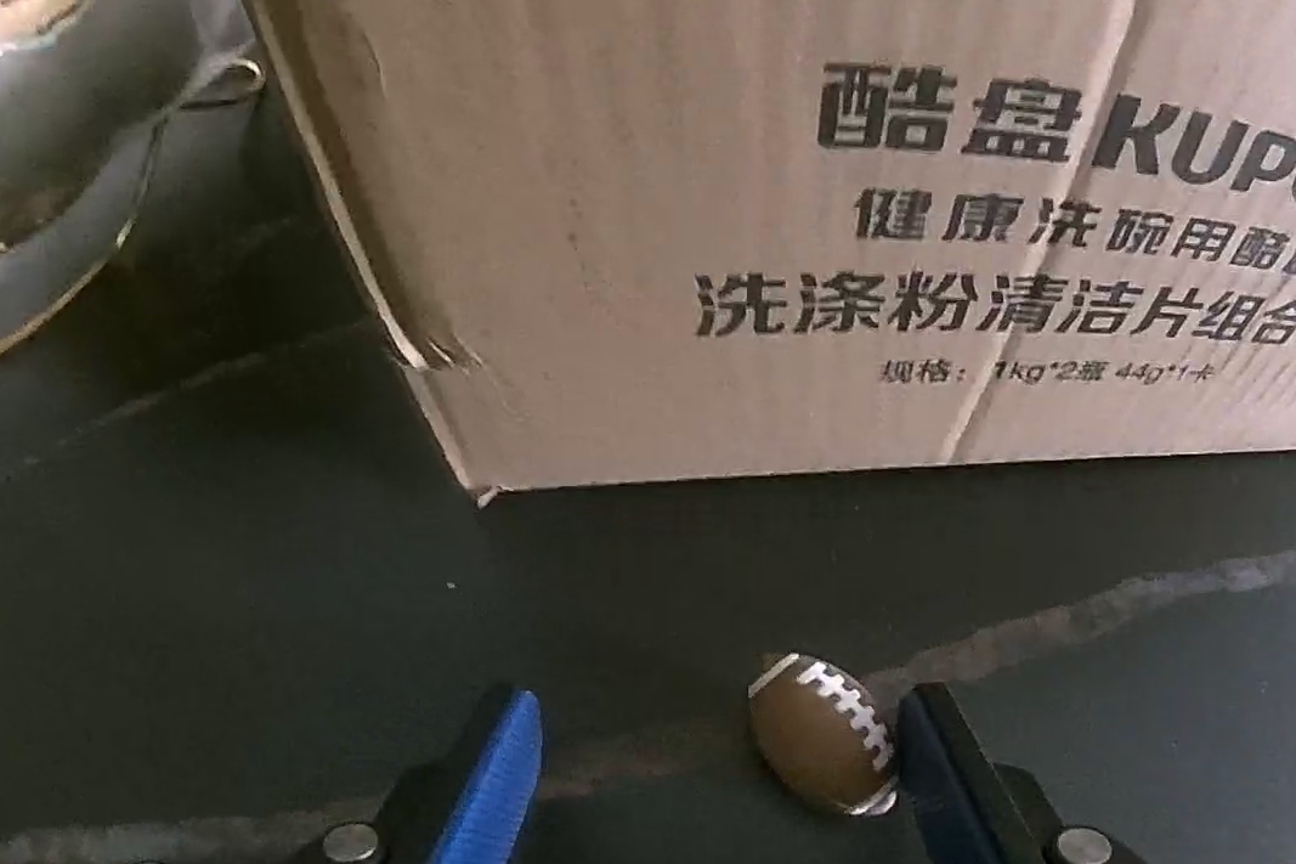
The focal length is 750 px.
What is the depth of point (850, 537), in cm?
15.2
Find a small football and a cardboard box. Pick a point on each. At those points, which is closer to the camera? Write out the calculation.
Small football: at (824, 737), depth ≈ 11.4 cm
Cardboard box: at (824, 62), depth ≈ 7.4 cm
Depths: 7.4 < 11.4
Answer: cardboard box
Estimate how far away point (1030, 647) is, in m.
0.14
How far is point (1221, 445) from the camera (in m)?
0.15
